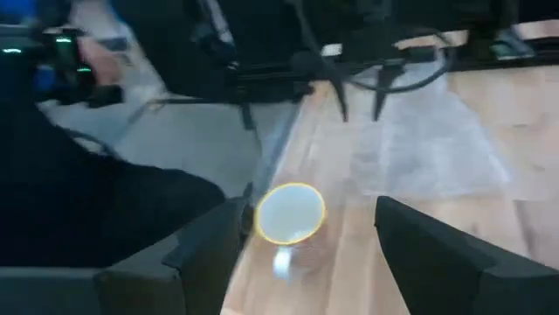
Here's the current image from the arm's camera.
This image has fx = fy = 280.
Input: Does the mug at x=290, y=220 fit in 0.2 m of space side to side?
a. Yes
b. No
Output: a. Yes
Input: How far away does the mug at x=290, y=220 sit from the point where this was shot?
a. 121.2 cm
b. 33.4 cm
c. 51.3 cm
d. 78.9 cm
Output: b. 33.4 cm
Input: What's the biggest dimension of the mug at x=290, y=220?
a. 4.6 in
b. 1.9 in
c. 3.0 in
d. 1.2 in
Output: a. 4.6 in
